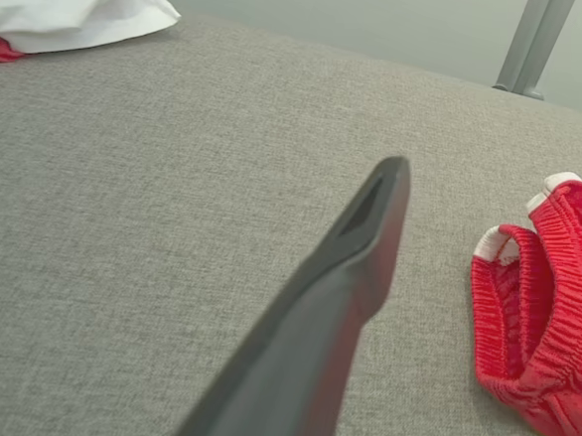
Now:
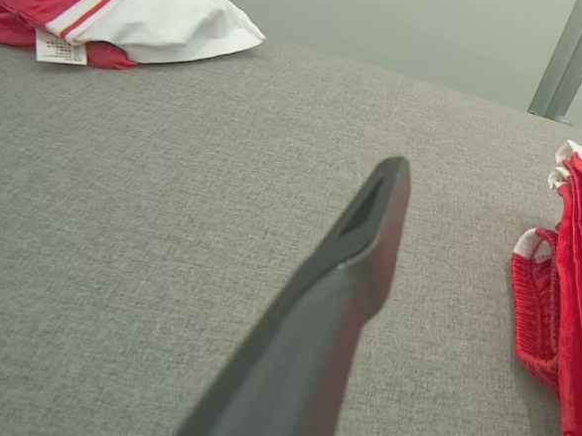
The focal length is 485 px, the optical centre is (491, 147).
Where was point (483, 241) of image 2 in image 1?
[437, 243]
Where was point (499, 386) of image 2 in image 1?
[454, 420]
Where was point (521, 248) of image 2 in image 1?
[484, 250]
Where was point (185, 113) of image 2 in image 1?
[77, 111]
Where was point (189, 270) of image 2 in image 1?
[67, 309]
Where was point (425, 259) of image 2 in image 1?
hidden
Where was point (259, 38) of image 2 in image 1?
[174, 16]
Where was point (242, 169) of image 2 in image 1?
[145, 175]
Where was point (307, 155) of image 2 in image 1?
[227, 153]
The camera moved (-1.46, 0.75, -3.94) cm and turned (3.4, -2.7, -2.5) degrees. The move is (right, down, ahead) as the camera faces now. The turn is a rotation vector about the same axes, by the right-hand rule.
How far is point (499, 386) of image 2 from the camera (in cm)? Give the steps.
Match in image 1: (454, 420)
Lens distortion: small
With the camera's turn undone = (454, 420) rotated by (-3.4, 2.7, 2.5) degrees = (463, 457)
Shift in y = 457 − 386 = 71 px
Pixels from centre = 457 − 147 = 310 px
Depth = (focal length × move down − pixels from centre × move ahead) ÷ shift = (485 × 0.75 − 310 × (-3.94)) ÷ 71 = (363.75 − (-1221.4)) ÷ 71 = 1585.15 ÷ 71 = 22.3 cm
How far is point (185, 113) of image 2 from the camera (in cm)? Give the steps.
Match in image 1: (77, 111)
Lens distortion: too large to triangulate
Depth by eye ≈ 29.5 cm
